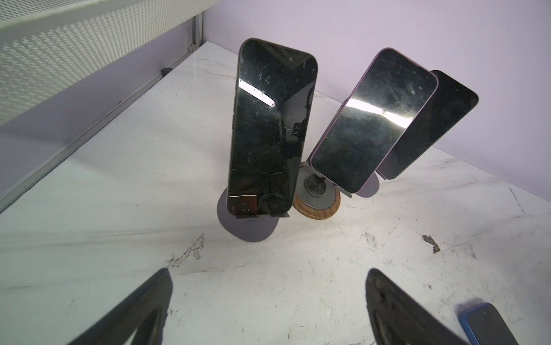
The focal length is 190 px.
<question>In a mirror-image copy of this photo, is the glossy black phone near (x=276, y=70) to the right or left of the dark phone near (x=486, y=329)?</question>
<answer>right</answer>
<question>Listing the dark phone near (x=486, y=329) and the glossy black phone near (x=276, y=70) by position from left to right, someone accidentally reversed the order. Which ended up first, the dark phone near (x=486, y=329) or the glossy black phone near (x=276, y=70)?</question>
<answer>the dark phone</answer>
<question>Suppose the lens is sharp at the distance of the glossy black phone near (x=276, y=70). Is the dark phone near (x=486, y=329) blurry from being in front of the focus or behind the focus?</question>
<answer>behind the focus</answer>
